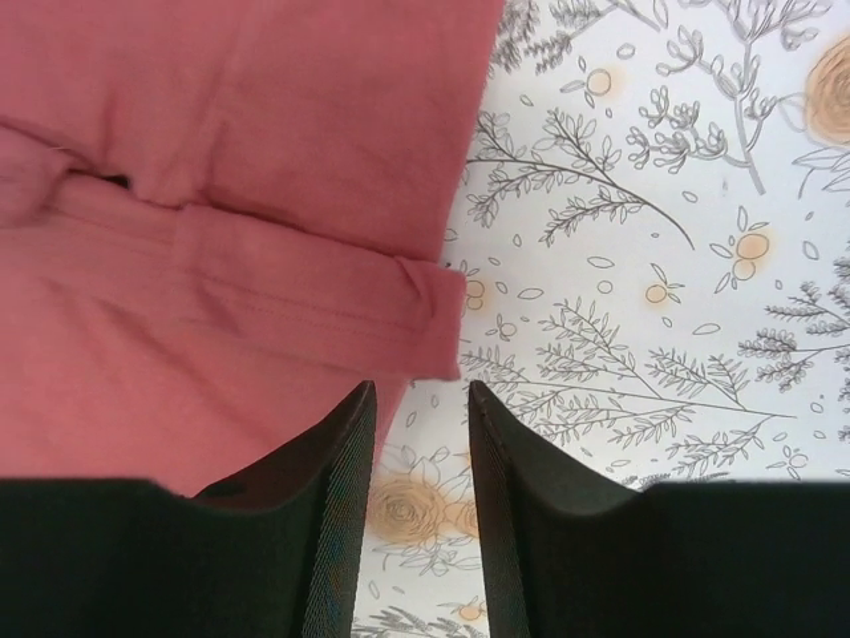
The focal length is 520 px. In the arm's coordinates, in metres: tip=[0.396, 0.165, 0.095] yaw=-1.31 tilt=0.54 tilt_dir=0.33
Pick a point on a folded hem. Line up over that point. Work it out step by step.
Folded hem: pixel (400, 313)
Spot straight below the gripper: (428, 327)
Error right in the picture ≈ -0.011 m
Error up in the picture ≈ 0.005 m
Picture right, in the arm's axes = (cos(yaw), sin(yaw)) = (cos(-1.31), sin(-1.31)) = (0.258, -0.966)
Picture up, in the arm's axes = (-sin(yaw), cos(yaw)) = (0.966, 0.258)
Move = error right × picture right + error up × picture up = -0.011 × (0.258, -0.966) + 0.005 × (0.966, 0.258) = (0.002, 0.012) m
Target = tip + move = (0.396, 0.165) + (0.002, 0.012) = (0.398, 0.177) m
Length of the move = √(0.002² + 0.012²) = 0.012 m
Lined up before the move (within 0.02 m)? 0.012 < 0.02, so yes
